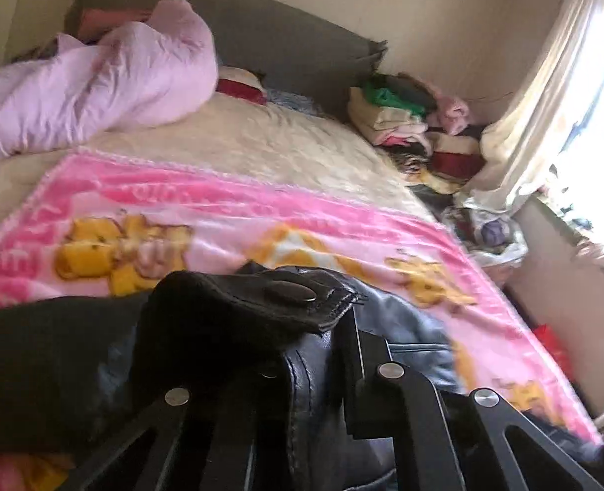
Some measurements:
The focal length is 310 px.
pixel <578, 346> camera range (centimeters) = 106.5
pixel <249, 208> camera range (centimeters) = 57.9
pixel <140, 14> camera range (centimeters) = 121.0
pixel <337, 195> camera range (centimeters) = 82.2
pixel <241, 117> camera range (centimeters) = 115.4
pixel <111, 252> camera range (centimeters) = 34.9
